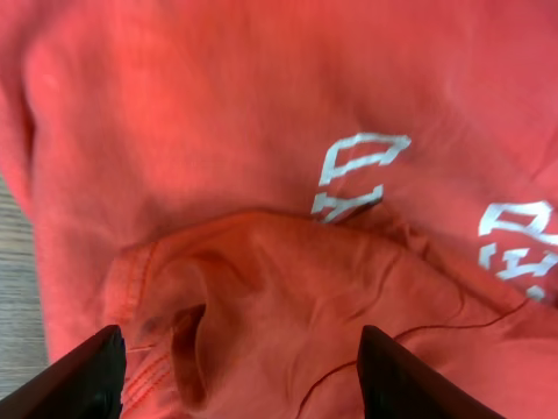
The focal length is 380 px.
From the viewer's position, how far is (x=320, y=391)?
18.3cm

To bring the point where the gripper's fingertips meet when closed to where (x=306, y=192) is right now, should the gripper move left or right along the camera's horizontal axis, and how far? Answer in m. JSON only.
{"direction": "right", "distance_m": 0.022}

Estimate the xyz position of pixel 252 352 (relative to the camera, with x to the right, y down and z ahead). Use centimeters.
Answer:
(-1.1, 6.1, 16.2)

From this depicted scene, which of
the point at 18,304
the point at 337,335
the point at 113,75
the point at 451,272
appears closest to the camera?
the point at 113,75

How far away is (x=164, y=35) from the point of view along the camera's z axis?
13.4 centimetres

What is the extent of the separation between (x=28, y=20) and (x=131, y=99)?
3.8cm

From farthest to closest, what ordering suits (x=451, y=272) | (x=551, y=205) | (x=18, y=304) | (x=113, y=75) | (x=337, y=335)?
(x=551, y=205)
(x=451, y=272)
(x=337, y=335)
(x=18, y=304)
(x=113, y=75)

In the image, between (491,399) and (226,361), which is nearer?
(226,361)

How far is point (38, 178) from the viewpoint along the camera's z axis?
12.4 centimetres

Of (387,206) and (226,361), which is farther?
(387,206)

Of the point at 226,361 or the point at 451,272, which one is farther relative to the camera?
the point at 451,272

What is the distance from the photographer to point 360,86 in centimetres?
17.2

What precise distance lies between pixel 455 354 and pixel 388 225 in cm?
8.2

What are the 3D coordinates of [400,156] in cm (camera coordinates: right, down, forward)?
(5.9, -2.6, 19.0)

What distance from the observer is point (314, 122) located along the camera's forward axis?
0.170 m

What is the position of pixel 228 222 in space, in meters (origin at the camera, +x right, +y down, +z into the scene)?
(-0.022, 0.006, 0.163)

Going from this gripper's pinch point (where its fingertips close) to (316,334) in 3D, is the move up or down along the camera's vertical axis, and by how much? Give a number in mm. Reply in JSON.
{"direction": "down", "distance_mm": 24}

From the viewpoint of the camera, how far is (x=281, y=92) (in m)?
0.161

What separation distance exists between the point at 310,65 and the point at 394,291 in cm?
11.4

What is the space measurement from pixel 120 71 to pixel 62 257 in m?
0.071

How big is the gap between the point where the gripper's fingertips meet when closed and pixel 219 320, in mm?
63

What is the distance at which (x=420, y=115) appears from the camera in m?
0.187

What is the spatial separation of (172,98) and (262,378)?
0.125 m

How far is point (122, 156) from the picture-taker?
0.136 m

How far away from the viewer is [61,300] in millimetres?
137

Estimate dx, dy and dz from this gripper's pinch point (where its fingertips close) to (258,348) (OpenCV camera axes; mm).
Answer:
(1, 26, 68)

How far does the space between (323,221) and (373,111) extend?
2.20 inches
